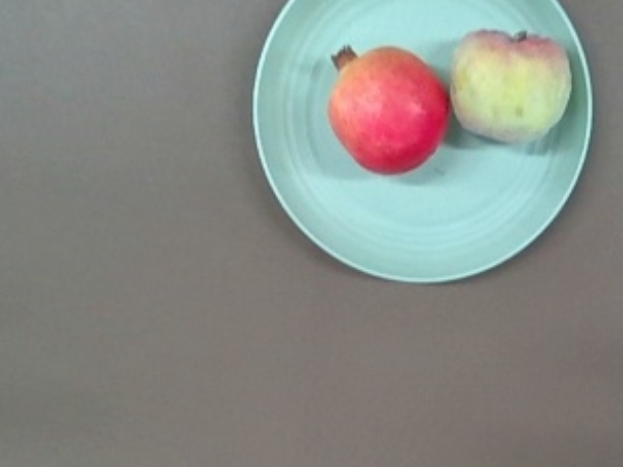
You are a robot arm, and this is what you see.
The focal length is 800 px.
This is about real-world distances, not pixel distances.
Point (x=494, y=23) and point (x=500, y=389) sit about 25.9cm from each other.
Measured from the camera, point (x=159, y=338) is 60.8cm away.
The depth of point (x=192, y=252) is 59.7cm.
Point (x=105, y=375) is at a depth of 61.7cm.
